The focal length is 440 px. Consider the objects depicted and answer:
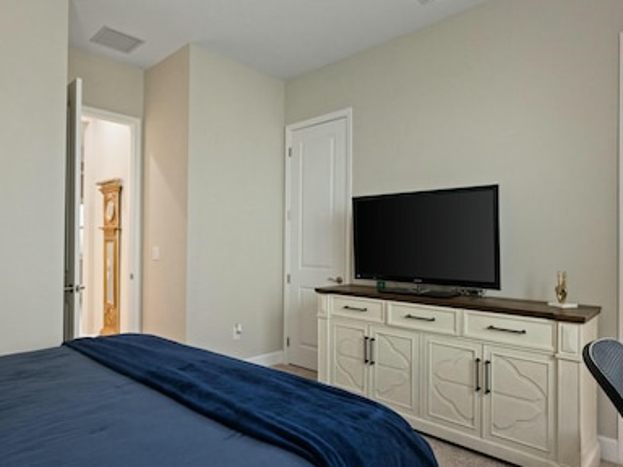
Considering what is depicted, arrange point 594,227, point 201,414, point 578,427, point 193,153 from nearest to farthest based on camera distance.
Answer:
1. point 201,414
2. point 578,427
3. point 594,227
4. point 193,153

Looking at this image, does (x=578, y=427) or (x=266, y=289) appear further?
(x=266, y=289)

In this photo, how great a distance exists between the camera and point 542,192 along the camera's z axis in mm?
2958

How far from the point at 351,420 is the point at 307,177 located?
3.25m

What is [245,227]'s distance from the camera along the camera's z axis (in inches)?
167

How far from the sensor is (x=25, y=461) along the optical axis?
3.37 ft

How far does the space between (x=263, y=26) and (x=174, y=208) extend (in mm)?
1703

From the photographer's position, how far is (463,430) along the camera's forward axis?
2725 mm

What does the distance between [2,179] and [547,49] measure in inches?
139

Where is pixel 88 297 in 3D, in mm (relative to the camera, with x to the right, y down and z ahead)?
(-2861, 819, 5412)

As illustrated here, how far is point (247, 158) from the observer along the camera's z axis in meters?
4.26

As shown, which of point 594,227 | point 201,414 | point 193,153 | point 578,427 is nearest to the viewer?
point 201,414

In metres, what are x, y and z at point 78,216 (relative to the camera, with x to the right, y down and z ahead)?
(-1.62, -0.12, 2.94)

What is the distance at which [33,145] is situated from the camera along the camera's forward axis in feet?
8.88

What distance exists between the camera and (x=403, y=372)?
118 inches

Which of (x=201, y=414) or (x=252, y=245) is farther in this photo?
(x=252, y=245)

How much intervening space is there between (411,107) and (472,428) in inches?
93.9

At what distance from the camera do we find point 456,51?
11.1 ft

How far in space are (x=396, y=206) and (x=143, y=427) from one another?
256 cm

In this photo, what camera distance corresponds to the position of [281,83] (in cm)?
463

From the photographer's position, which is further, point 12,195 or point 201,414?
point 12,195

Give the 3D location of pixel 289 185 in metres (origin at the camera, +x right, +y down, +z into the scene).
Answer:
(-0.24, -0.49, 4.55)

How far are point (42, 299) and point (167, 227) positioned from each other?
139 cm
